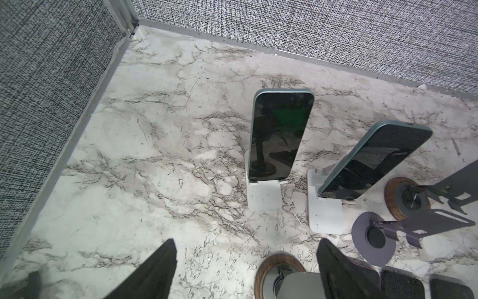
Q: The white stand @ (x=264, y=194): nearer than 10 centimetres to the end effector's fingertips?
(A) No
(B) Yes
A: (A) No
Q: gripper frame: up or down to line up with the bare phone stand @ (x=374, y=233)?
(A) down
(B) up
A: (A) down
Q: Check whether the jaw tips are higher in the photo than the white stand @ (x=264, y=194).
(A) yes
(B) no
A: (B) no
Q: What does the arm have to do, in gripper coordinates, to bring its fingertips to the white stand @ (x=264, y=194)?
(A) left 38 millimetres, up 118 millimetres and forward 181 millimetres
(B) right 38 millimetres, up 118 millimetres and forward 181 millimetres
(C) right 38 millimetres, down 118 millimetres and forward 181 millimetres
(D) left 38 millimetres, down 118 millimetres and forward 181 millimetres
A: (C) right 38 millimetres, down 118 millimetres and forward 181 millimetres
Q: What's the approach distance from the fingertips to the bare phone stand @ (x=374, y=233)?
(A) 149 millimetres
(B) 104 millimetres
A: (A) 149 millimetres
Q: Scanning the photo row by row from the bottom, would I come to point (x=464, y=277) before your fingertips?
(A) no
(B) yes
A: (B) yes
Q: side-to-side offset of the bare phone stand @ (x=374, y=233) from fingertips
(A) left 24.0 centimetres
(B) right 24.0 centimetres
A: (B) right 24.0 centimetres
